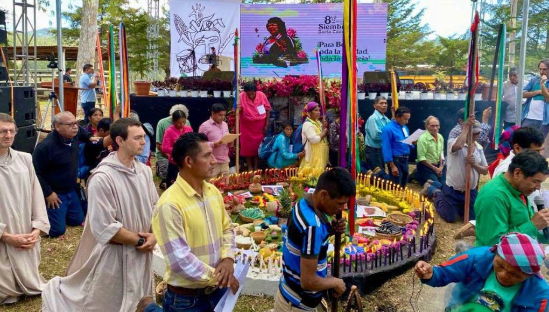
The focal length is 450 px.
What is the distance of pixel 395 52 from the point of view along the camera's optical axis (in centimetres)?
2700

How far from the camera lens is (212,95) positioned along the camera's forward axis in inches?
421

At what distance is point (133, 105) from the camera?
11273 millimetres

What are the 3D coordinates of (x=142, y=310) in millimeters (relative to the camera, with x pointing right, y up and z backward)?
(-954, -1118, -3248)

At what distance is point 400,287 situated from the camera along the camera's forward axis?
4.46 metres

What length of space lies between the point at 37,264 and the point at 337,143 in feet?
17.6

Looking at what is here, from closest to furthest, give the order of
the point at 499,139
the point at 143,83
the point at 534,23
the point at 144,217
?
the point at 144,217
the point at 499,139
the point at 143,83
the point at 534,23

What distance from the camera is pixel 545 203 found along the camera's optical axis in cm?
411

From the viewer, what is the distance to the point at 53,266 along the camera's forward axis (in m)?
5.10

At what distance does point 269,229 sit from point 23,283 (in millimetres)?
2794

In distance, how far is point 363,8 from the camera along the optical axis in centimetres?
1248

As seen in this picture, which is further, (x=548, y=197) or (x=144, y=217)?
(x=548, y=197)

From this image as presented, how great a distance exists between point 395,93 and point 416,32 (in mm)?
22342

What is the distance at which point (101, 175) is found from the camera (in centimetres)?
330

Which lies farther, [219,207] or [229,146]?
[229,146]

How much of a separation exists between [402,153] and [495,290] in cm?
542

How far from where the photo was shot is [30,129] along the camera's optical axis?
9.11m

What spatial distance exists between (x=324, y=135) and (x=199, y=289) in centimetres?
583

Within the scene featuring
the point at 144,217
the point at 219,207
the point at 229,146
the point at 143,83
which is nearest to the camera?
the point at 219,207

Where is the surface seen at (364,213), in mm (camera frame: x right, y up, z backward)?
(1305, -834, -6523)

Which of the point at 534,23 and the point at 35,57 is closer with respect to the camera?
the point at 35,57

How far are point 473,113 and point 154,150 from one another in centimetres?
776

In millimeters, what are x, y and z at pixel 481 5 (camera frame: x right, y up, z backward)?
(5589, 4062, -12102)
